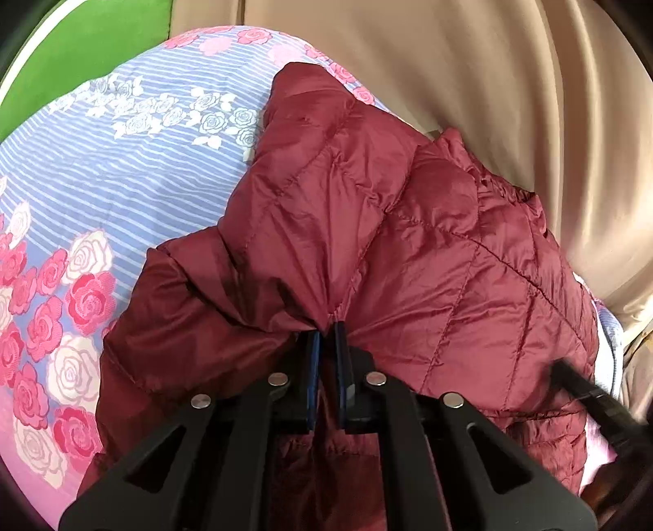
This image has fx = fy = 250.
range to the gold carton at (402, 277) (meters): Gold carton not found
